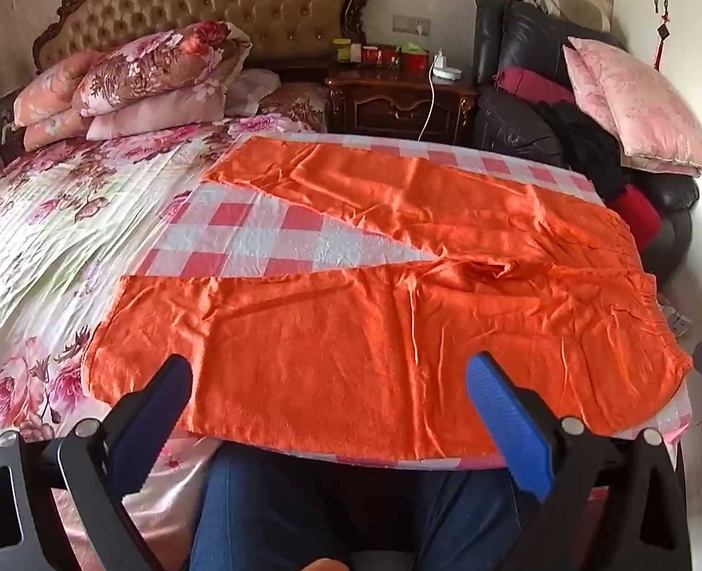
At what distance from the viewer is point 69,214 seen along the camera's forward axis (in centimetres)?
72.1

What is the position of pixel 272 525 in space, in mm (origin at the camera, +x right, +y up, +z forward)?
(-82, -271, 302)

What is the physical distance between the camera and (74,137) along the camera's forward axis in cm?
113.0

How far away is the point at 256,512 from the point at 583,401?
1.281 ft

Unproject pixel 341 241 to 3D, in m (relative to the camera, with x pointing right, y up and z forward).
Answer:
(-0.013, 0.061, 0.467)

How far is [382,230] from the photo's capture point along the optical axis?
471mm

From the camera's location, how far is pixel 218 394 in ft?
1.040

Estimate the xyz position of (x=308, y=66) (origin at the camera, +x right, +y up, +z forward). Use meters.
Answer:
(-0.184, 1.004, 1.318)

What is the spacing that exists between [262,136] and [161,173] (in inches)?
14.94

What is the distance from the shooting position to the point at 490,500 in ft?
1.031

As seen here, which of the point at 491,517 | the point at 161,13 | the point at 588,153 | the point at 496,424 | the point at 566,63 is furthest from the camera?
the point at 161,13

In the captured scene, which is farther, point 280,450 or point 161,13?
point 161,13

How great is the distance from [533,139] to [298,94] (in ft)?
3.174

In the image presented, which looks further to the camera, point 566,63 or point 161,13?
point 161,13

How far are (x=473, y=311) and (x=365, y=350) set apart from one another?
0.457 ft

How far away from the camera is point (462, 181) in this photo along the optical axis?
1.879ft

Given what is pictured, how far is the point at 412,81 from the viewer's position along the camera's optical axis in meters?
1.099

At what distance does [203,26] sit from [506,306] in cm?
123.0

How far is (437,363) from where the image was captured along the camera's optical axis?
34.4cm

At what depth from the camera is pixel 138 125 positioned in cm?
100.8

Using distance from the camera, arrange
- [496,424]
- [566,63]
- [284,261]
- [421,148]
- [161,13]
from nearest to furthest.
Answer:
[496,424] → [284,261] → [421,148] → [566,63] → [161,13]

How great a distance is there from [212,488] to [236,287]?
0.265 m

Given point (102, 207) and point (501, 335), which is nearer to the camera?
point (501, 335)
